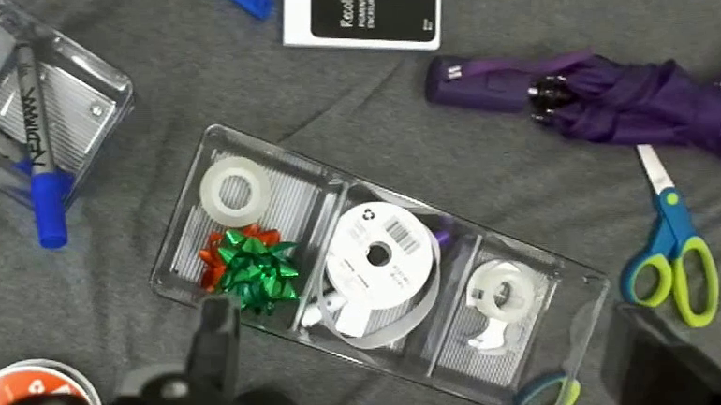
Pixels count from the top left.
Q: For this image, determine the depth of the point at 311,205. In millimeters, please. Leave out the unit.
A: 546
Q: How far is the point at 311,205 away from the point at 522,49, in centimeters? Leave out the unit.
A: 22.2
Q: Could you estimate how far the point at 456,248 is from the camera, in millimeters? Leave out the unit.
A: 568
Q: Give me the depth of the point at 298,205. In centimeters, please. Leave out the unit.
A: 54.5
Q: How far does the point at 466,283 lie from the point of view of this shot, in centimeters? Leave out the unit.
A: 57.6
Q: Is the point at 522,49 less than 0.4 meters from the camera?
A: no
